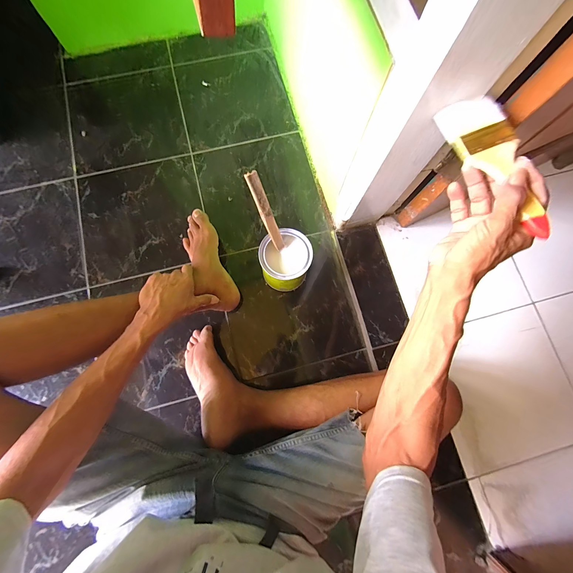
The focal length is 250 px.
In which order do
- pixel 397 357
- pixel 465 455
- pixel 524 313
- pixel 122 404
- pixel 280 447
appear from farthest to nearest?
pixel 524 313
pixel 465 455
pixel 280 447
pixel 122 404
pixel 397 357

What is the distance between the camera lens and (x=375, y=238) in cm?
62.1

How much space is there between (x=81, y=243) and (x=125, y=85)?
1.525ft

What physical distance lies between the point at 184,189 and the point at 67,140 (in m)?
0.345

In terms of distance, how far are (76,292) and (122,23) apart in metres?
0.792

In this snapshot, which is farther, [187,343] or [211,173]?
[211,173]

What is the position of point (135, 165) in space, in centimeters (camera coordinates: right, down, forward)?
(-39.8, -32.0, 67.2)

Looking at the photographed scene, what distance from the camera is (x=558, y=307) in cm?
75.2

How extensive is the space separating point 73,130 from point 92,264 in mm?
382

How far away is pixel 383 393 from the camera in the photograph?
0.335 metres

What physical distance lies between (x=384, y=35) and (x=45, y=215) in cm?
79.4

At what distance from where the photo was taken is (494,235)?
25.9cm

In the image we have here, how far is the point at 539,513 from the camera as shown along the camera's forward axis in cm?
50.6

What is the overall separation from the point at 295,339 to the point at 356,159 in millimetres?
386

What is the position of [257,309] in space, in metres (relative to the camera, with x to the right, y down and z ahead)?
(-0.068, 0.055, 0.602)

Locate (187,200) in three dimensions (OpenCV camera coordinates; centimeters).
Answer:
(-25.2, -22.0, 64.8)

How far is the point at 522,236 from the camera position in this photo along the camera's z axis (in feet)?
0.874

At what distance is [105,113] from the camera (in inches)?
27.49

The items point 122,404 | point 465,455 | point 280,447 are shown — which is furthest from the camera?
point 465,455

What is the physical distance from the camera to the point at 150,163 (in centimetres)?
67.4

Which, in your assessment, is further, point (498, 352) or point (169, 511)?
point (498, 352)

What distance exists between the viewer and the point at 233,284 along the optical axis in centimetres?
55.7
